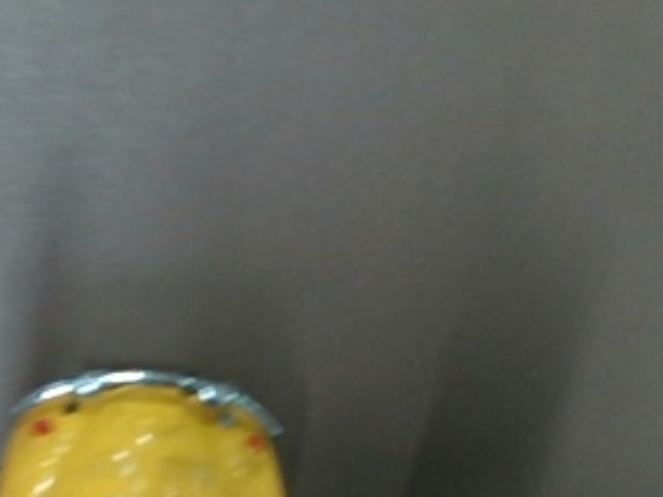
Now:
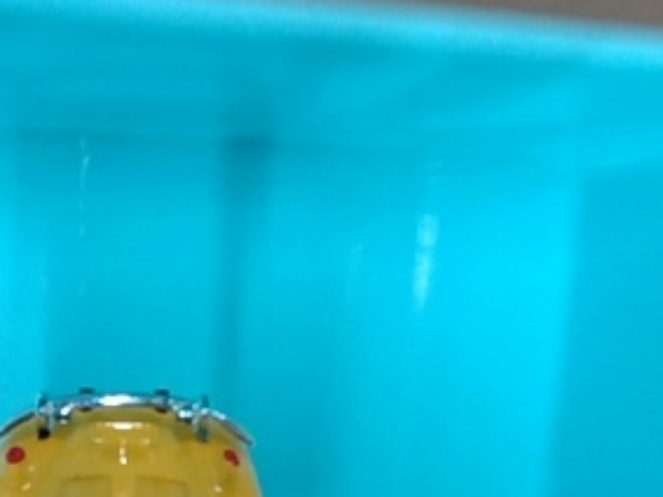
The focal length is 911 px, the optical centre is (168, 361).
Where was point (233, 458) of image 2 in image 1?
moved
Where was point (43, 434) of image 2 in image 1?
moved
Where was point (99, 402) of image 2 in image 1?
moved
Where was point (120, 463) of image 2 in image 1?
moved
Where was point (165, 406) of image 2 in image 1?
moved
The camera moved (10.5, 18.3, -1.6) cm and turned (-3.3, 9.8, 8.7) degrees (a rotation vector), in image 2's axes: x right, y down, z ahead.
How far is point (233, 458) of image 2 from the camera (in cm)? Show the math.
Same point in image 1: it moved, so can't triangulate
Depth ≈ 14.1 cm
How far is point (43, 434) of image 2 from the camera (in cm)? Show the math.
Same point in image 1: it moved, so can't triangulate
Depth ≈ 13.8 cm
